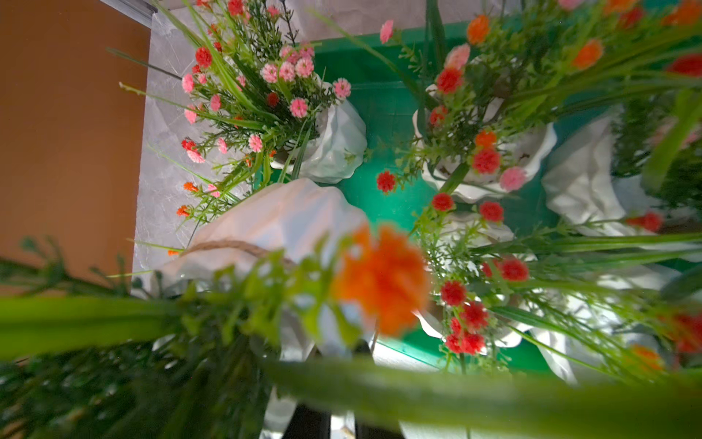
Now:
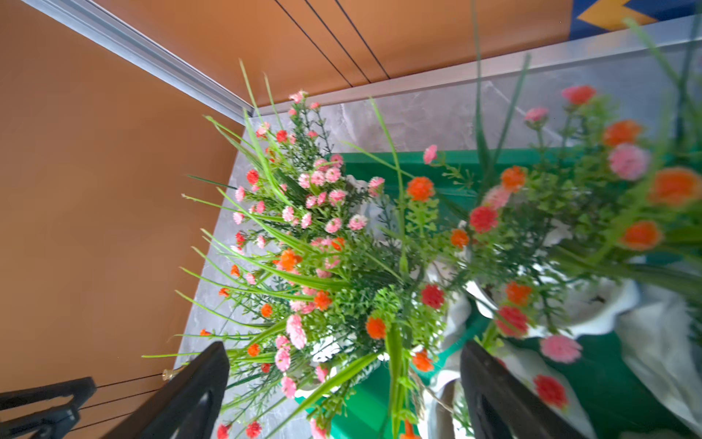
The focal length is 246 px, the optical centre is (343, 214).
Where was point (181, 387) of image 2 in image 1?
on the gripper
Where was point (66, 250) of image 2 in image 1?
out of view
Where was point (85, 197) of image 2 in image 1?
out of view
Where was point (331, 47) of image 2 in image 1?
out of view
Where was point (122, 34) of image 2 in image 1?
out of view
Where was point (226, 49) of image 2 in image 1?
out of view
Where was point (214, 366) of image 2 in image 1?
on the gripper
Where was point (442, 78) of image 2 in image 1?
out of view
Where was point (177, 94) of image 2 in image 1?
out of view
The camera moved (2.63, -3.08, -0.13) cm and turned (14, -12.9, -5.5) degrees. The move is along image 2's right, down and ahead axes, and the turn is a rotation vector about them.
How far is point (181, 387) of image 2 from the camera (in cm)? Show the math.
In image 1: it moves with the camera, so can't triangulate
Estimated depth ≈ 7.0 cm
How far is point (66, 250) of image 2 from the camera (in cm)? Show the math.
In image 1: out of view, so can't triangulate
Estimated depth ≈ 45.0 cm
